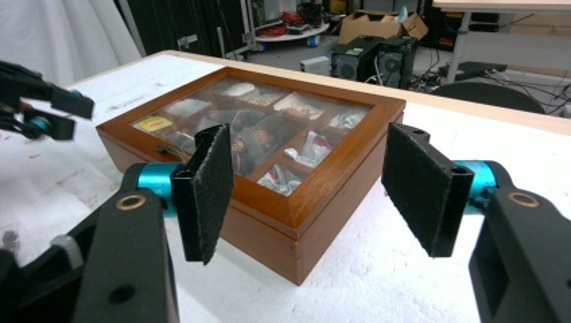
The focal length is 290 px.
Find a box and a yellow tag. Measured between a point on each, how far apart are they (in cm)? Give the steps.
Box: pixel (368, 23), depth ≈ 224.9 cm
Yellow tag: pixel (154, 124), depth ≈ 31.4 cm
Offset in the image plane ≈ 128.6 cm
Depth offset = 224.9 − 31.4 = 193.5 cm
Distance = √(offset in the image plane² + depth offset²) = √(128.6² + 193.5²) = 232.3 cm
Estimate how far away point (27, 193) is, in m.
0.321
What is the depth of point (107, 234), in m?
0.060
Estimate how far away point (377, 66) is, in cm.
165.5
